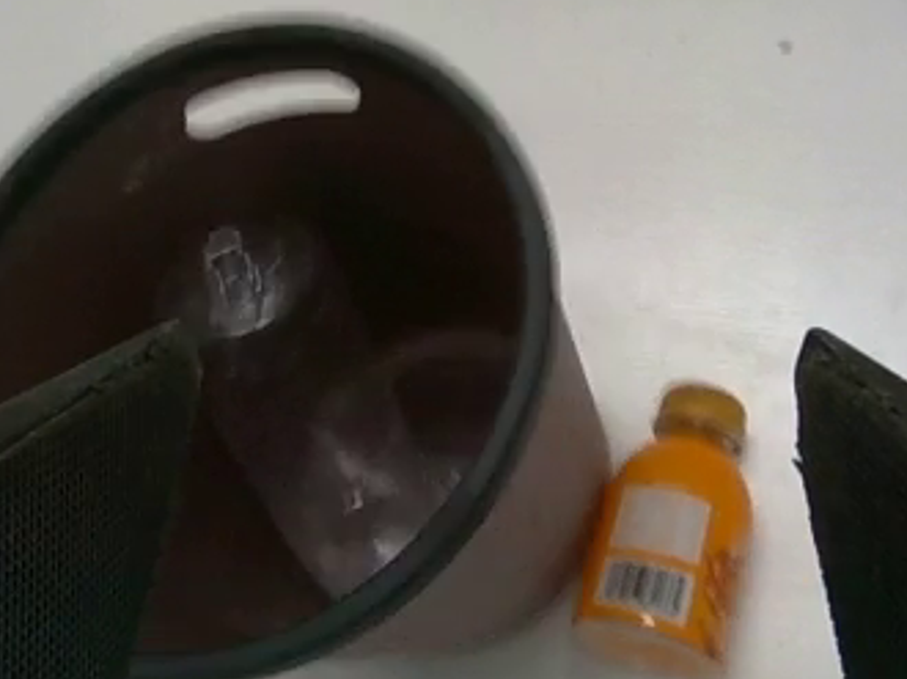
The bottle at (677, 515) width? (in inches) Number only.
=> 2.4
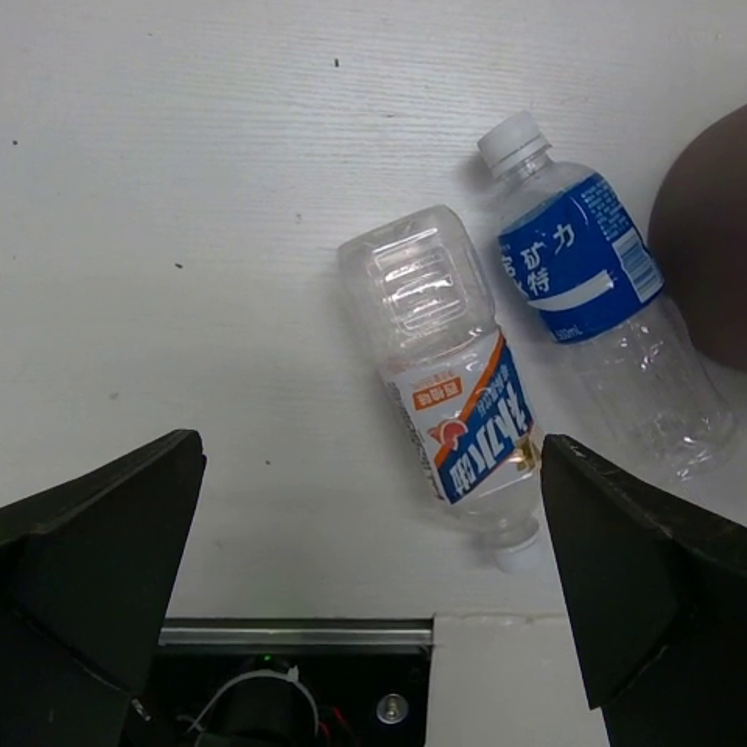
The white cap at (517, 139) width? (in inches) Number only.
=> 0.8
